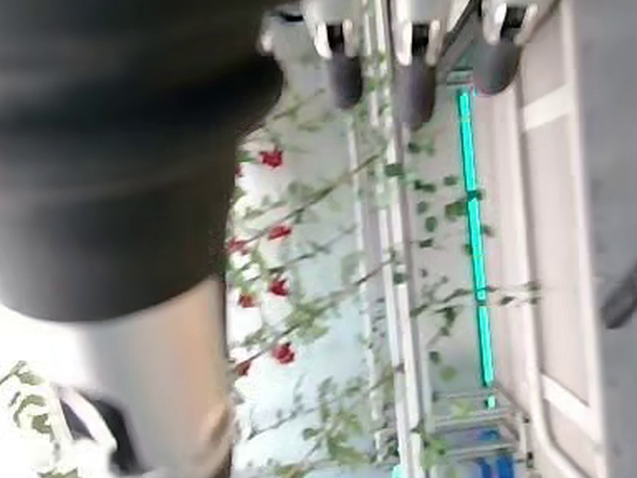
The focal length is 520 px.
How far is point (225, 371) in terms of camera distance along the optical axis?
0.272 ft

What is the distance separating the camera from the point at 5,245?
0.061 meters

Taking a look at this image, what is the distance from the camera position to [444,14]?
0.139 metres

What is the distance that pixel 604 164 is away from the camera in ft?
2.220

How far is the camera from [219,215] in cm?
6.9

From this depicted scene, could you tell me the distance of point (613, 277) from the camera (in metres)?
0.703

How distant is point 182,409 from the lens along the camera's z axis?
0.076m

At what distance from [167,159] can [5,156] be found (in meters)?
0.015

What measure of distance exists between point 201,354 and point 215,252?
0.050ft

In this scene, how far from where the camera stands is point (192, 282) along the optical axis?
7.0 centimetres

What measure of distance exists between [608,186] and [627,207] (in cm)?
4.8

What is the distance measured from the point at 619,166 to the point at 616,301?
180 millimetres

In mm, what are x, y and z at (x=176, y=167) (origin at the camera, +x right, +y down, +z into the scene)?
(-16, -8, 59)

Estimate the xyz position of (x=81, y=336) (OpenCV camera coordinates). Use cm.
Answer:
(-2.9, 1.2, 6.6)

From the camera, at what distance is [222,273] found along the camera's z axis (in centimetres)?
7.5

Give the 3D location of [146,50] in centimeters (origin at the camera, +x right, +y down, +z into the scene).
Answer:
(-1.7, -1.9, 5.2)
